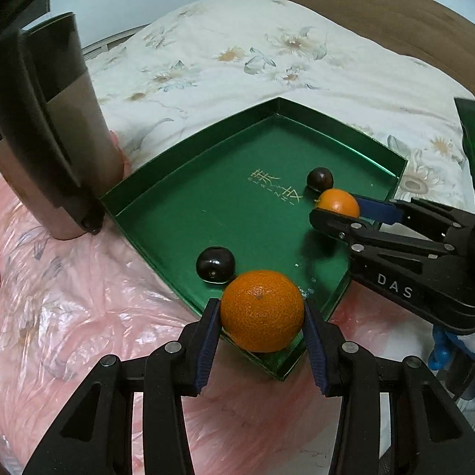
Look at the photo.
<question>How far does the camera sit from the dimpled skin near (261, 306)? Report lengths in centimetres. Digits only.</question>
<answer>9.9</answer>
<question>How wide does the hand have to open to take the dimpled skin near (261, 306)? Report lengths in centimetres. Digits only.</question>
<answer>4.1</answer>
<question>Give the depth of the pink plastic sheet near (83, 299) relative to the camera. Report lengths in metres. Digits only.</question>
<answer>0.154</answer>
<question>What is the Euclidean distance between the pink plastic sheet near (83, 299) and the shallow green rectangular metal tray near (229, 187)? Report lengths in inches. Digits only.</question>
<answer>7.3</answer>
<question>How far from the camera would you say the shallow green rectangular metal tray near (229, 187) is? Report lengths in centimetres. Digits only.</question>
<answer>22.6</answer>
